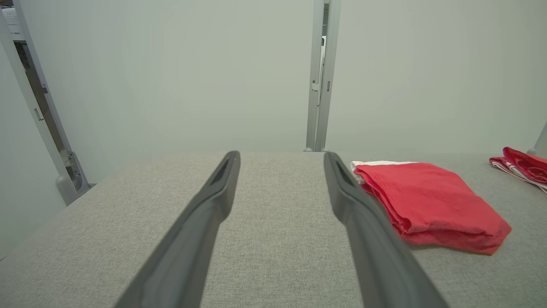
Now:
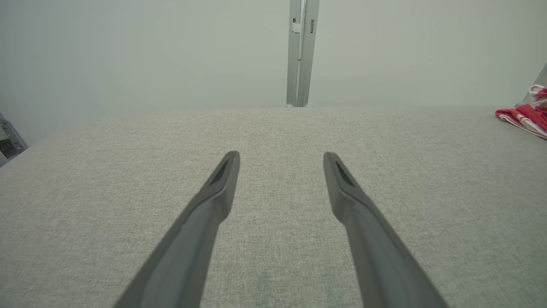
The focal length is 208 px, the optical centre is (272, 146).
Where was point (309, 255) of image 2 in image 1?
[323, 257]
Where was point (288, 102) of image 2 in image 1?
[307, 145]
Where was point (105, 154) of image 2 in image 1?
[174, 183]
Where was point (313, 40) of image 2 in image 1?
[329, 96]
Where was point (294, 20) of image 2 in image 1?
[313, 82]
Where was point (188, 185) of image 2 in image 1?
[237, 208]
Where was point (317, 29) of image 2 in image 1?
[333, 87]
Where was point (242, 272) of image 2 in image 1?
[278, 265]
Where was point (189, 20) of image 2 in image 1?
[231, 81]
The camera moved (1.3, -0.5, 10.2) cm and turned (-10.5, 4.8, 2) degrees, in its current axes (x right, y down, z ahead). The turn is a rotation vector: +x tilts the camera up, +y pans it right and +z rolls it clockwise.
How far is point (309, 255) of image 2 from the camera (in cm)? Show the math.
In image 1: (323, 257)
Lens distortion: small
Without the rotation = (323, 257) rotated by (10.5, -4.8, -2) degrees = (305, 209)
Shift in y = 209 - 255 = -46 px
Pixels from centre = 209 - 146 = 63 px
Depth = (focal length * move down - pixels from centre * move ahead) / shift = (208 * (-0.5) - 63 * 10.2) / (-46) = (-104 - 642.6) / (-46) = -746.6 / (-46) = 16.2 cm
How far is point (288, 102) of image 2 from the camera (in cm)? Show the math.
In image 1: (307, 145)
Lens distortion: small
Without the rotation = (307, 145) rotated by (10.5, -4.8, -2) degrees = (289, 106)
Shift in y = 106 - 102 = 4 px, too small to triangulate
Depth by eye ~ 74.3 cm
